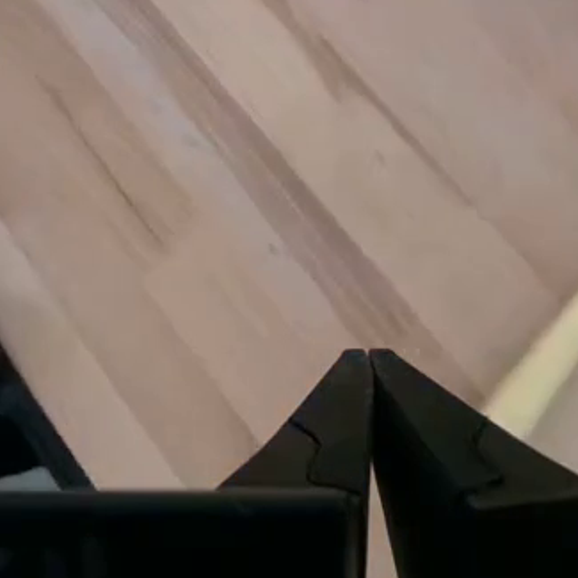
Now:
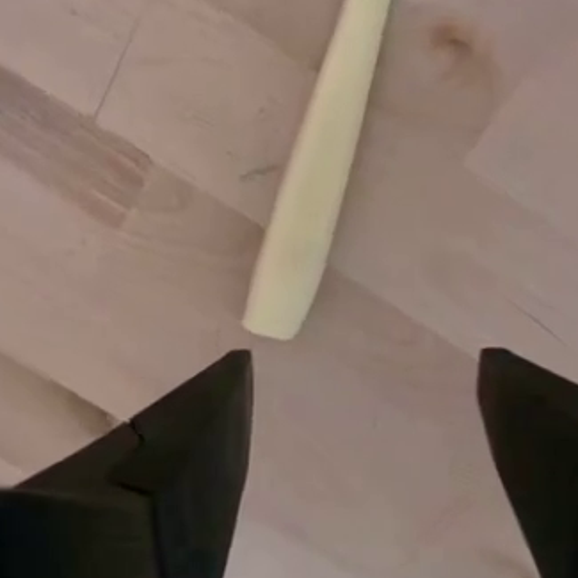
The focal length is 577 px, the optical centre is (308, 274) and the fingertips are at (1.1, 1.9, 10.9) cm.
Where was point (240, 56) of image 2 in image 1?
[511, 276]
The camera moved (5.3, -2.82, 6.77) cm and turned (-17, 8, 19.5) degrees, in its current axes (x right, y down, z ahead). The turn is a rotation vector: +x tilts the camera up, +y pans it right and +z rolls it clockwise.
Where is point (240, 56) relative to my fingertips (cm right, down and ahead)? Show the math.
Same point in image 1: (511, 276)
Lens distortion: small
Without the rotation = (511, 276) rotated by (17, -8, -19.5) degrees = (394, 49)
Parallax in x = 394 - 240 = 154 px
Pixels from centre = 394 - 308 = 86 px
Depth = (focal length × move right - pixels from centre × move ahead) / parallax = (577 × 5.3 - 86 × 6.77) / 154 = (3058.1 - 582.22) / 154 = 2475.88 / 154 = 16.1 cm
Right of the camera = (x - centre x) × depth / focal length = (240 - 308) × 16.1 / 577 = -1.9 cm
Down from the camera = (y - centre y) × depth / focal length = (56 - 274) × 16.1 / 577 = -6.1 cm
From the fingertips = (right, down, depth) - fingertips = (-1.9, -6.1, 16.1) - (1.1, 1.9, 10.9) = (-3.0, -8.0, 5.2) cm
Would closing now pinch that exact spot? no
